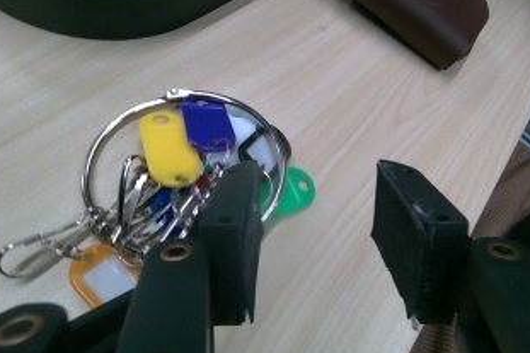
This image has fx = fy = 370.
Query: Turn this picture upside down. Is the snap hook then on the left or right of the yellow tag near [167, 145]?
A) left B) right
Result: B) right
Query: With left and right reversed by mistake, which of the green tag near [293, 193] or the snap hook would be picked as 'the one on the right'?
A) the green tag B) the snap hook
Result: B) the snap hook
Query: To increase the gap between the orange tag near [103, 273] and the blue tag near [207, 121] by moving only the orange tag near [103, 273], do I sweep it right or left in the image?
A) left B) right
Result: A) left
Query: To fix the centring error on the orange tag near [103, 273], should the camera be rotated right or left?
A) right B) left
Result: B) left
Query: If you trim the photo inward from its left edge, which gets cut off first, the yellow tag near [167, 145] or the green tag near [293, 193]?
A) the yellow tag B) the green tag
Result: A) the yellow tag
